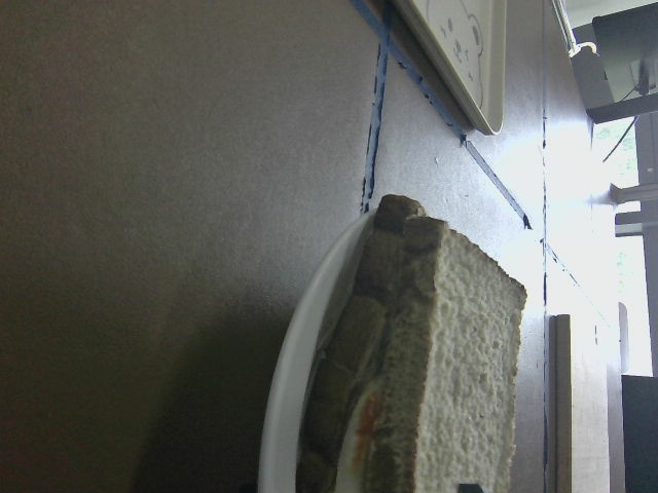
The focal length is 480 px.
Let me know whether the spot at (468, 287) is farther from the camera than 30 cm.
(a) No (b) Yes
a
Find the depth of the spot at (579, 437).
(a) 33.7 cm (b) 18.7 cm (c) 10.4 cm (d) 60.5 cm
d
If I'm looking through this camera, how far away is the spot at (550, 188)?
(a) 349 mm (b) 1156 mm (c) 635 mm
c
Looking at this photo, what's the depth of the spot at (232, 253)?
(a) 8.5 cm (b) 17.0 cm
b
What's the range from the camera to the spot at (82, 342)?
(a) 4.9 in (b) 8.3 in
a
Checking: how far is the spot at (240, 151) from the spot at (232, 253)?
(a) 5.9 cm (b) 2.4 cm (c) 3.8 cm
c
